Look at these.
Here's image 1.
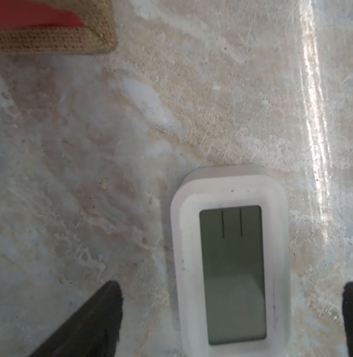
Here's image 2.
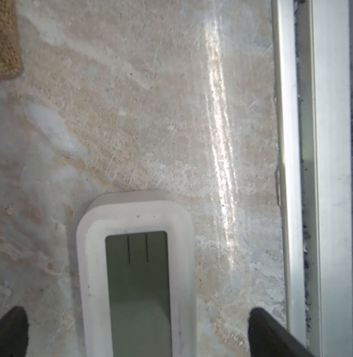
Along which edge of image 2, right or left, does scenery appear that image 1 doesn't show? right
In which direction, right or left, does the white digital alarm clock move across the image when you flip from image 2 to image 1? right
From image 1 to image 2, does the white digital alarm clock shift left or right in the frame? left
